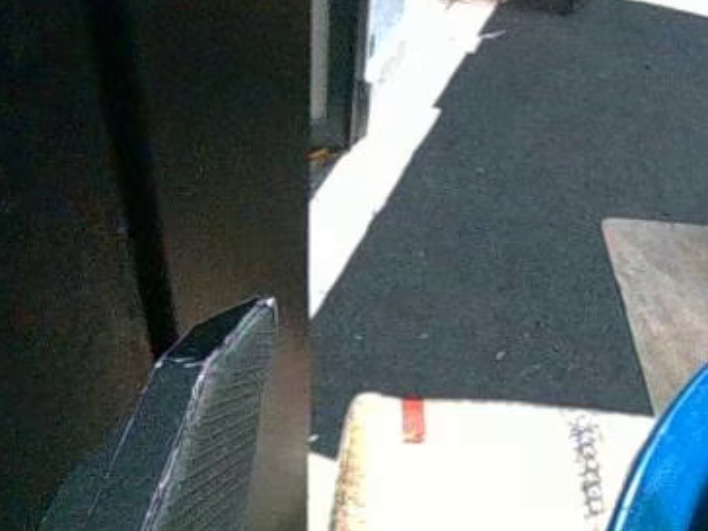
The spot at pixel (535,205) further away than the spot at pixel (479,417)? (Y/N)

Y

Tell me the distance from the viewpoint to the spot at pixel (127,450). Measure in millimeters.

79 mm

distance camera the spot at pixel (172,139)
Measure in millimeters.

177 mm

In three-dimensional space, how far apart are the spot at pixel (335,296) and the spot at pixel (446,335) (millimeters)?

131 mm

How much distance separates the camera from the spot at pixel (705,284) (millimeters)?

931 mm

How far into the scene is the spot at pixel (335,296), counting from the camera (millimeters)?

891 mm

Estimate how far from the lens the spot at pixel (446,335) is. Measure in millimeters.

856 mm

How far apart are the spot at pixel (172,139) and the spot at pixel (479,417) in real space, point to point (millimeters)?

395 mm

